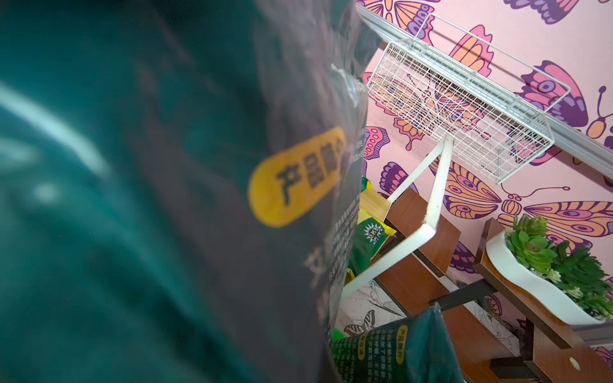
Where along the depth axis is the spot at (442, 18), counting from the camera? Report lengths in mm. Roughly is fine. Digits only. 436
depth of the spot at (395, 96)
Report lengths in mm. Roughly is fine. Digits only. 542
How far does the spot at (481, 355) lie from the point of view of this shot? Report lengths in mm. Roughly is fine. Digits only. 495
Between the spot at (374, 320) and the spot at (481, 355), what's the distance? Report lengths in mm. Roughly is fine. Digits only. 263
How far does the camera sit from the spot at (437, 128)? Report lengths in mm. Roughly is fine. Digits only. 517
How far into the scene is the spot at (475, 134), counting from the camera? Report lengths in mm. Roughly is fine. Digits only. 483
How far does the spot at (374, 320) lie from the point of view of this shot? Report lengths in mm. Roughly is fine. Digits only. 485
